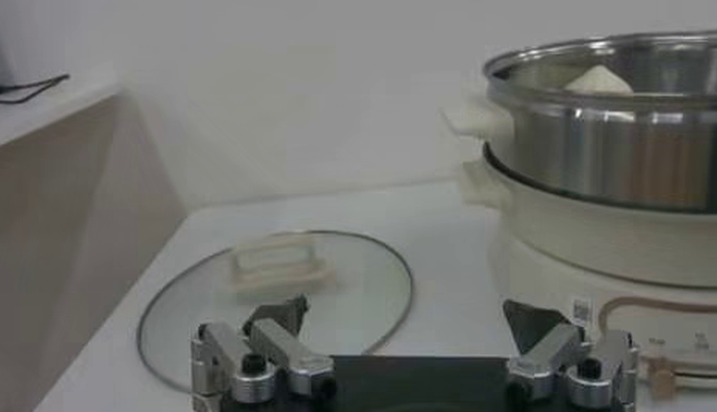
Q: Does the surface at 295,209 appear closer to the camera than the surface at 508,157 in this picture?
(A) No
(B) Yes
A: A
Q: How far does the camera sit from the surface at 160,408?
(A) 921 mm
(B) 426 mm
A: B
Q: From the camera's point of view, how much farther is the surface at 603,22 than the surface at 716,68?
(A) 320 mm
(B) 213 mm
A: B
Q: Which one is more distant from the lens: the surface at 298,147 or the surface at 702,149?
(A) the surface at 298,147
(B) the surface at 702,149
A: A
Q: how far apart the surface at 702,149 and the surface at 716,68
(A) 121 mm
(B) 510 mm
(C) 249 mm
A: C
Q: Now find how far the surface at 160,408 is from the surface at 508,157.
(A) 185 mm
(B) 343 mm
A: B
